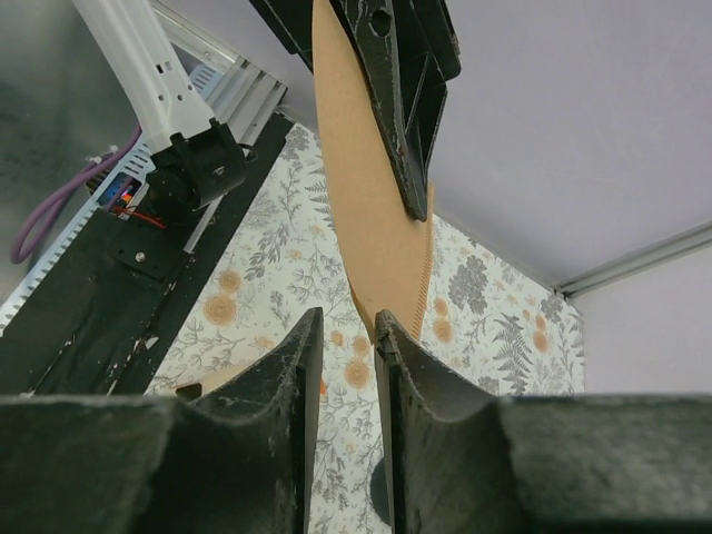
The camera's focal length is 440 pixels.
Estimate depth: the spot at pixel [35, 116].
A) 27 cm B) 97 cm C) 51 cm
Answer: C)
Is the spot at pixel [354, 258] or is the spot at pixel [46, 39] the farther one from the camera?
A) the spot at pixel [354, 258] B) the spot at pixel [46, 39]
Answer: B)
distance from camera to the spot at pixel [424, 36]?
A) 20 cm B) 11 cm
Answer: A)
